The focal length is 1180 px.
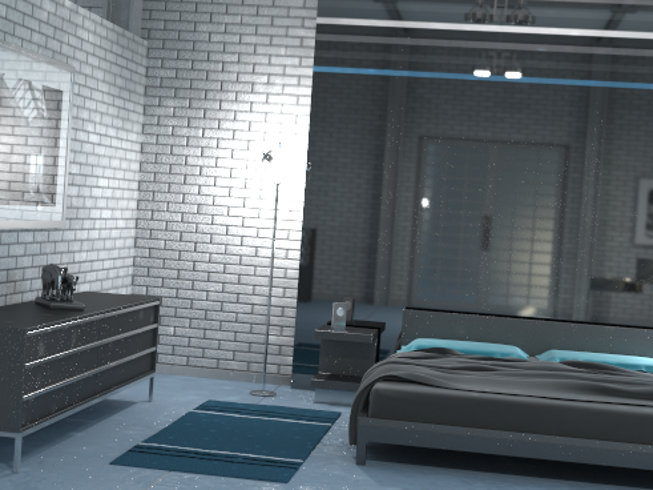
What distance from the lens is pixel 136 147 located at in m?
8.81

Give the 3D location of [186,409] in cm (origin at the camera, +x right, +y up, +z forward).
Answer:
(-89, -105, 751)

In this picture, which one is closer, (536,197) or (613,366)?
(613,366)

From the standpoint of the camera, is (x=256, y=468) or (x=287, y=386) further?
(x=287, y=386)

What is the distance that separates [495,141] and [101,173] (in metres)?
2.78

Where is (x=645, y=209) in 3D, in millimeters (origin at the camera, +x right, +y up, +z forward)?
(2230, 247, 8271)

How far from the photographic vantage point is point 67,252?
7.53 meters

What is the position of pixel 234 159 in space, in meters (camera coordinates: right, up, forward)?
(-0.69, 0.64, 8.82)

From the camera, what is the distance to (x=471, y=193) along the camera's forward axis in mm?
8437

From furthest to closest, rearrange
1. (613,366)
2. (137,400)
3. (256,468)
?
(137,400) → (613,366) → (256,468)

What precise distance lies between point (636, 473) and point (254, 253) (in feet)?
11.2

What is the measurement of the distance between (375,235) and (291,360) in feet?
3.75

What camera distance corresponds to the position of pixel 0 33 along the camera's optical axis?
628 centimetres

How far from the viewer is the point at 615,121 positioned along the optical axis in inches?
326

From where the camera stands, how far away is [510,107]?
27.5 feet

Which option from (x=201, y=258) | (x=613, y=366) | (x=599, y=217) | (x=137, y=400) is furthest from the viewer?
(x=201, y=258)

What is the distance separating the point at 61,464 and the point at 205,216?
3373mm

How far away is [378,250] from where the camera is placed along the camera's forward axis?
8.54 metres

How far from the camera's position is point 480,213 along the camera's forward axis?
843cm

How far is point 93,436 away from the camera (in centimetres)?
648

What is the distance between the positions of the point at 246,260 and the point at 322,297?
670 millimetres

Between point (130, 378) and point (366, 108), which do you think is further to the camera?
point (366, 108)

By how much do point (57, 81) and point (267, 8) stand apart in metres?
2.19
